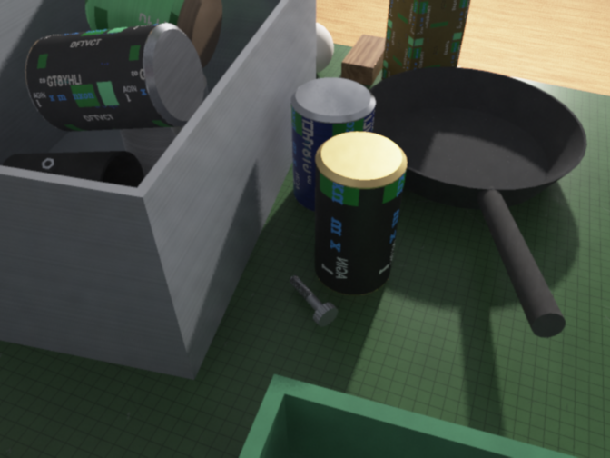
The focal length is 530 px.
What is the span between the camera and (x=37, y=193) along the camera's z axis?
286mm

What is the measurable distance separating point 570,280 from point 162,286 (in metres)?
0.342

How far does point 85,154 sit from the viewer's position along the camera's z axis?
0.475 m

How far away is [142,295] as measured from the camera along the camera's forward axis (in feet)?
1.078

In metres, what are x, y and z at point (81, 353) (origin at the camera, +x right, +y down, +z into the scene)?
(-0.162, 0.091, 0.399)

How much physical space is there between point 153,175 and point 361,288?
20.7 centimetres

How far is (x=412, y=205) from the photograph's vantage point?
522mm

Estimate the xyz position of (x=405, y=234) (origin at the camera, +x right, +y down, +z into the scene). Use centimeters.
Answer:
(9.4, 0.6, 49.2)

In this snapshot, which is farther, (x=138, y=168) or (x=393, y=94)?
(x=393, y=94)

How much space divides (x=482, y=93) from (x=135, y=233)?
1.632 feet

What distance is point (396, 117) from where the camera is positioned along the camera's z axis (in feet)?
2.069

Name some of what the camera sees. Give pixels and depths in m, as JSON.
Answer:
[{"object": "block", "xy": [364, 60], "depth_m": 0.695}, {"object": "can", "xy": [357, 211], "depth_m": 0.371}, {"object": "bolt", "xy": [321, 311], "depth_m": 0.406}, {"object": "pan", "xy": [484, 151], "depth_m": 0.583}]

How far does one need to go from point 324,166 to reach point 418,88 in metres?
0.325

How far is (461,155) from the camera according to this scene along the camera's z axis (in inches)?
22.71

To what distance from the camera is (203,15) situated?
470 mm

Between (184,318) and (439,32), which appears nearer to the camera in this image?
(184,318)

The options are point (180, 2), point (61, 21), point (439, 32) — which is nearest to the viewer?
point (180, 2)

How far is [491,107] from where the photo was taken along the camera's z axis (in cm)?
63.8
